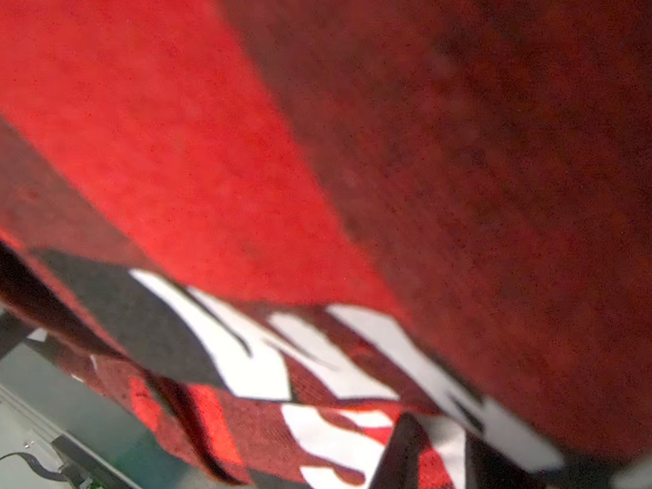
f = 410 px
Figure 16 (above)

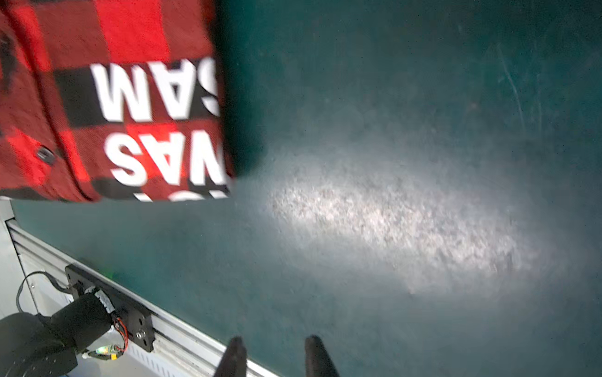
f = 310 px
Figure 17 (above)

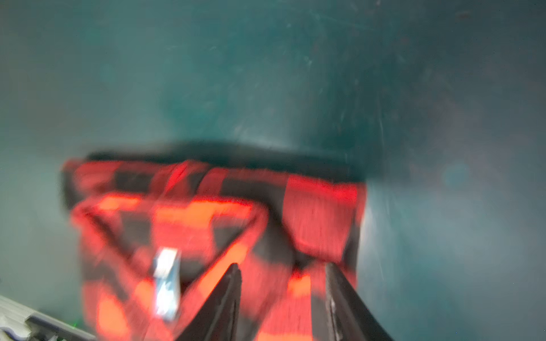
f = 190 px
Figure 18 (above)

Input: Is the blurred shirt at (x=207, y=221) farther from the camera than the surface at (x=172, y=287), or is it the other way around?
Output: the surface at (x=172, y=287)
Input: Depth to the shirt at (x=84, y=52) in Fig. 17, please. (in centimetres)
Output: 18.8 cm
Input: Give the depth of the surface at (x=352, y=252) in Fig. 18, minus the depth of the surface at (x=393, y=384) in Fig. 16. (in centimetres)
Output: 2.7 cm
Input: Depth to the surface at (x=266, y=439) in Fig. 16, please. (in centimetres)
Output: 16.3 cm
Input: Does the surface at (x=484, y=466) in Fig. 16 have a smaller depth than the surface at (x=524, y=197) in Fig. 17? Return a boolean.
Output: true
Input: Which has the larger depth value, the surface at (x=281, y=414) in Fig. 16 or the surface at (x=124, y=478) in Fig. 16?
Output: the surface at (x=124, y=478) in Fig. 16
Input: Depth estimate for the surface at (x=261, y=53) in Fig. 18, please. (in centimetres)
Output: 10.9 cm
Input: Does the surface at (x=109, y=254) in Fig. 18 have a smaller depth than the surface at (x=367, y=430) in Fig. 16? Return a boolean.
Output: false
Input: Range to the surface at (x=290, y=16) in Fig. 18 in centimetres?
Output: 10.0 cm
